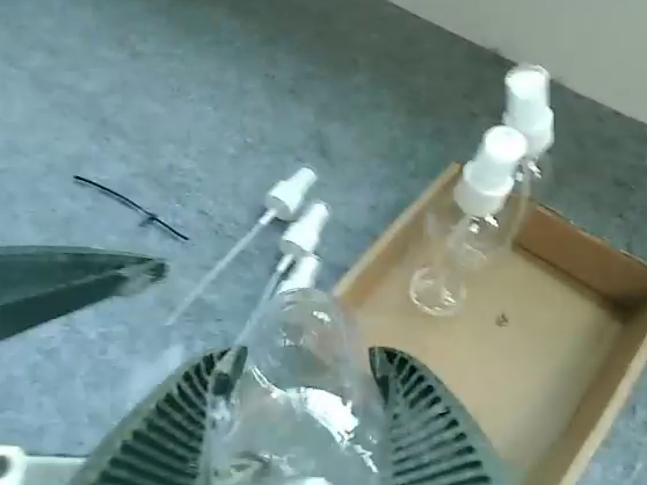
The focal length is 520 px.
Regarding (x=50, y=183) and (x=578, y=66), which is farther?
(x=578, y=66)

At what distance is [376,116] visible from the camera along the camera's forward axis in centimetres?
42.0

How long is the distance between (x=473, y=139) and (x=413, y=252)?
117mm

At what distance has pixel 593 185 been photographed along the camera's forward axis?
381 millimetres

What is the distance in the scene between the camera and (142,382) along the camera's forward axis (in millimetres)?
303

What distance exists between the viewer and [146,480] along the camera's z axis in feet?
0.27

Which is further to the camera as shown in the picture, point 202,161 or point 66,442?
point 202,161

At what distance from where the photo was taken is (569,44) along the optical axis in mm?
416

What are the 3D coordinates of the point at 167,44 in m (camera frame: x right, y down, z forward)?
(-0.138, -0.175, 0.470)

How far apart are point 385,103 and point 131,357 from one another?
0.27 meters

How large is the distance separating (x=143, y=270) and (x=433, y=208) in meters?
0.22

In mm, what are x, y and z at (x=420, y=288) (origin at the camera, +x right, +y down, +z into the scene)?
(62, 29, 335)

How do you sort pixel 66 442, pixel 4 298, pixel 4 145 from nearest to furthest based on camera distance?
pixel 4 298, pixel 66 442, pixel 4 145

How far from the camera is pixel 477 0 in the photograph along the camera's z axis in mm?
445

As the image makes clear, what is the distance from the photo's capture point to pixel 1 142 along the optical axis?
407 mm

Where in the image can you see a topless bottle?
(303, 319)

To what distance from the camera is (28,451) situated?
0.922 feet

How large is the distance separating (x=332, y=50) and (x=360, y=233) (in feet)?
0.64
